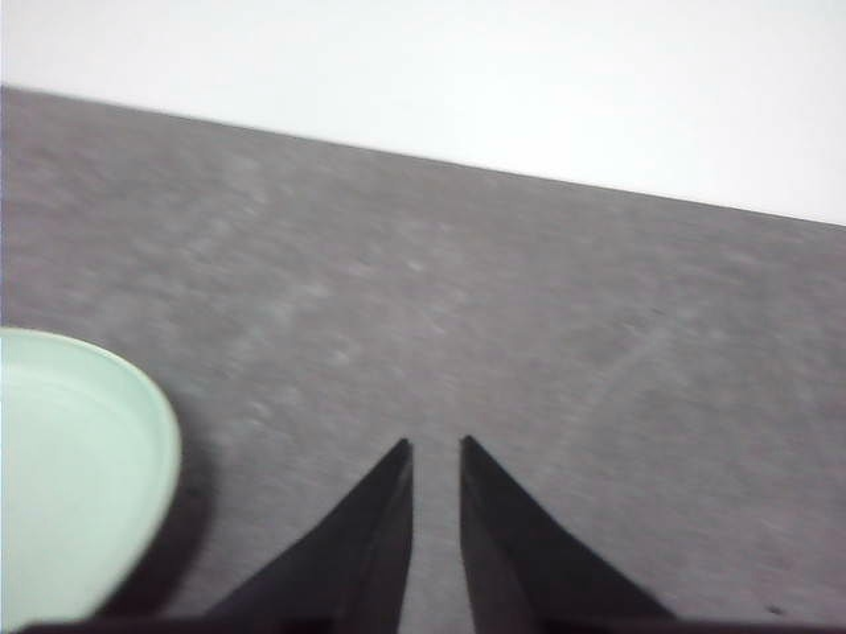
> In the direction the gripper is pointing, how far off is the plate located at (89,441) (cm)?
It's 12.6 centimetres.
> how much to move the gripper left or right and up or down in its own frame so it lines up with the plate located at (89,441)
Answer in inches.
Move the gripper 6.1 inches left and 3.1 inches down.
